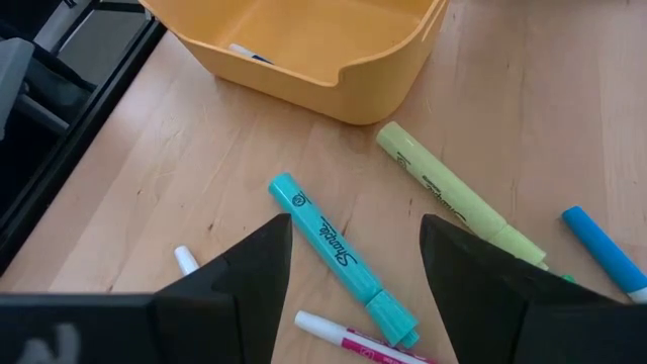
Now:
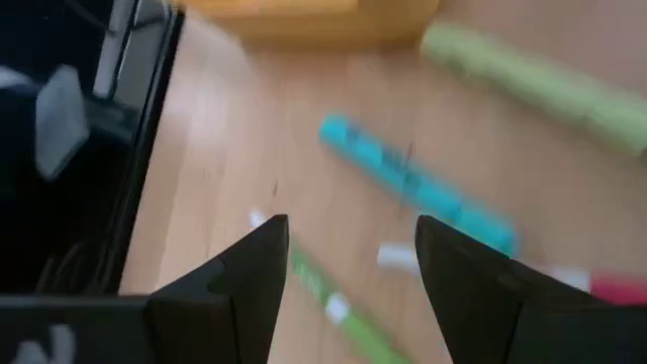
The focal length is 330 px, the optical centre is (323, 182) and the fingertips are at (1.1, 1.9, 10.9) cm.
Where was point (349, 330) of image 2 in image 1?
out of view
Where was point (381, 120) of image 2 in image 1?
[328, 191]
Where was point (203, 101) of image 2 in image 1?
[161, 116]
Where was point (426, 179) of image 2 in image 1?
[354, 259]
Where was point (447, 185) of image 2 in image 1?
[371, 270]
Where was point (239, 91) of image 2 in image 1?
[202, 118]
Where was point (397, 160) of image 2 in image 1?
[333, 233]
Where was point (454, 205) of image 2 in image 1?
[374, 290]
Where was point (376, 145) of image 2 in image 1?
[318, 213]
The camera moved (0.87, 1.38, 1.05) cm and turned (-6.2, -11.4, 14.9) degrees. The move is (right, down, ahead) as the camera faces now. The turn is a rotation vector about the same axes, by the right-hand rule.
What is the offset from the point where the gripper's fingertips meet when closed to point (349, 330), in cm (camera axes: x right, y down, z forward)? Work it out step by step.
Same point in image 1: out of view, so can't triangulate
Estimated depth ~ 17.7 cm
Right of the camera = (x - centre x) * depth / focal length = (349 - 323) * 17.7 / 330 = 1.4 cm
Down from the camera = (y - centre y) * depth / focal length = (330 - 182) * 17.7 / 330 = 7.9 cm
Offset = (right, down, depth) - fingertips = (1.4, 7.9, 17.7) - (1.1, 1.9, 10.9) = (0.3, 6.0, 6.8) cm
Is that point where the fingertips would close? no
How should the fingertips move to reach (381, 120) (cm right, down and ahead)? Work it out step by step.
Same point in image 1: (328, 191)
Lens distortion: small
With the camera's turn undone = (328, 191) rotated by (6.2, 11.4, -14.9) degrees = (392, 145)
Parallax in y = 145 - 120 = 25 px
Pixels from centre = 145 - 182 = -37 px
Depth = (focal length * move down - pixels from centre * move ahead) / parallax = (330 * 1.38 - (-37) * 1.05) / 25 = (455.4 - (-38.85)) / 25 = 494.25 / 25 = 19.8 cm
Right of the camera = (x - centre x) * depth / focal length = (381 - 323) * 19.8 / 330 = 3.5 cm
Down from the camera = (y - centre y) * depth / focal length = (120 - 182) * 19.8 / 330 = -3.7 cm
Offset = (right, down, depth) - fingertips = (3.5, -3.7, 19.8) - (1.1, 1.9, 10.9) = (2.4, -5.6, 8.9) cm
Is that point where the fingertips would close? no
